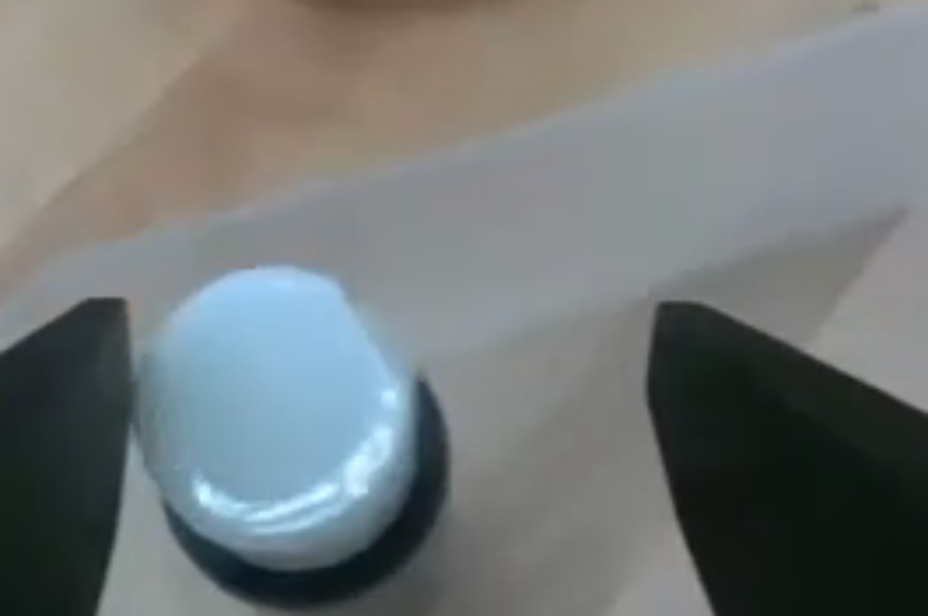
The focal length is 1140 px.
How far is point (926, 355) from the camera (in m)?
0.199
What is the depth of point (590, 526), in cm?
19.4
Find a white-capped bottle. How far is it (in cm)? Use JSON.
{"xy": [285, 432], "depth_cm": 10.6}
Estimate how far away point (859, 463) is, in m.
0.074
